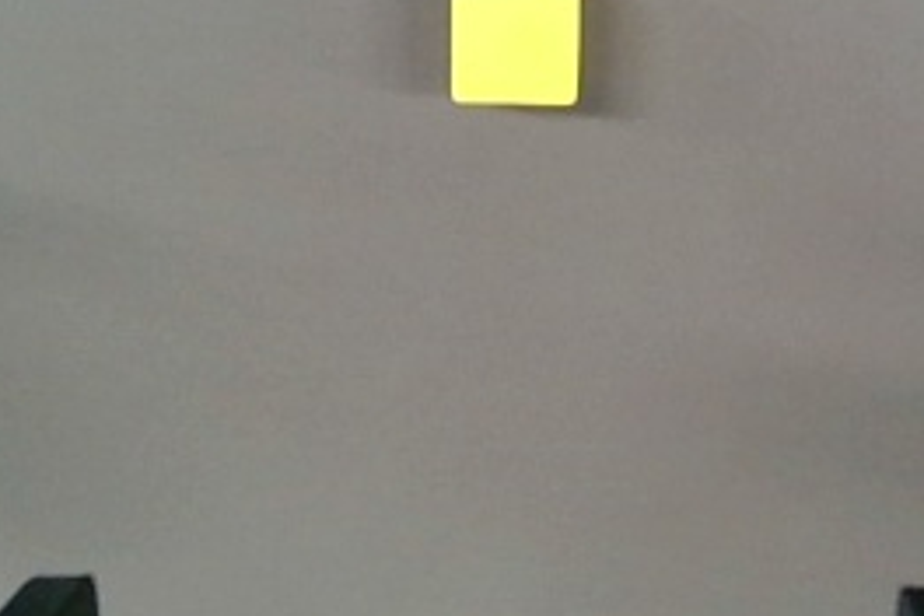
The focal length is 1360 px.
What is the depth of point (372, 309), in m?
0.610
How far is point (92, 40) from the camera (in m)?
0.587
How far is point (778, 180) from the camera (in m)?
0.591
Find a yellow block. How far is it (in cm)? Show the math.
Pixel: (516, 19)
Edge pixels: (453, 38), (579, 38)
Apparent size = 579 - 453 = 126 px
Real size: about 4.9 cm
Distance = focal length * real size / apparent size = 1360 * 4.9 / 126 = 52.9 cm
